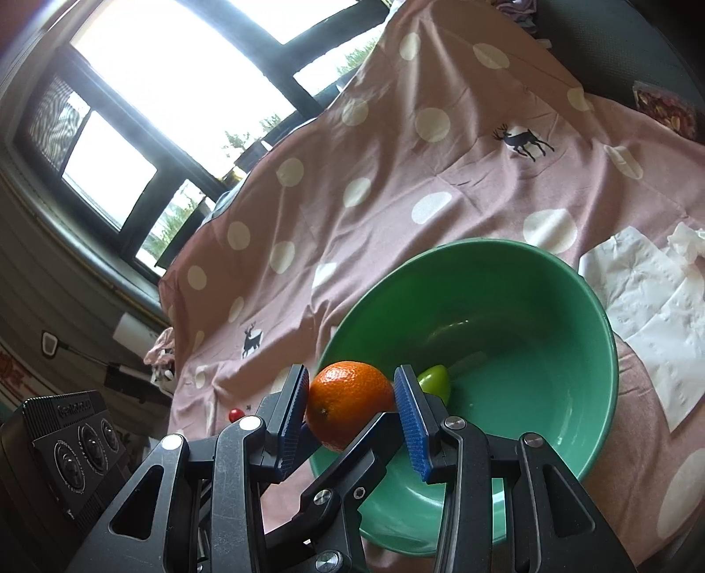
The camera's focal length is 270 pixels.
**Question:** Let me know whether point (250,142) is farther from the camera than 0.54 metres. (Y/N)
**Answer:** Y

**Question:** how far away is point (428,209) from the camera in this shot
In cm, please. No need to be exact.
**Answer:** 36

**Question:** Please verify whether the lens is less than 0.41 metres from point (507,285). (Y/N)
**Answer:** Y

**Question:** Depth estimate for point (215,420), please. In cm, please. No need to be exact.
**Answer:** 38

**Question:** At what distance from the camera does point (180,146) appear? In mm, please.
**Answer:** 946

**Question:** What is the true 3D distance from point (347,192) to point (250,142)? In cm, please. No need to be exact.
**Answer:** 95

